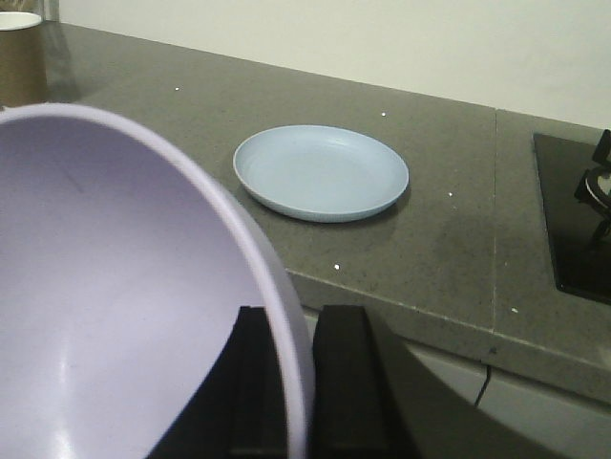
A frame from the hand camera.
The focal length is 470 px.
Prompt: Need to know if the surface at (411, 404) is further from the camera than the surface at (468, 337). Reply YES or NO.
Response: NO

Prompt: Estimate the true distance between the surface at (468, 22) and the surface at (396, 399). (in centimeters)
Response: Estimated: 91.2 cm.

Prompt: Checking: how far is the surface at (468, 22) from my camera right now, in centimeters?
Response: Approximately 85.7 cm.

Prompt: distance camera the surface at (396, 399)
(in centimeters)
Response: 7.4 cm.

Prompt: Distance of the surface at (260, 48) from the lens, in centimeters?
Response: Approximately 101.4 cm.

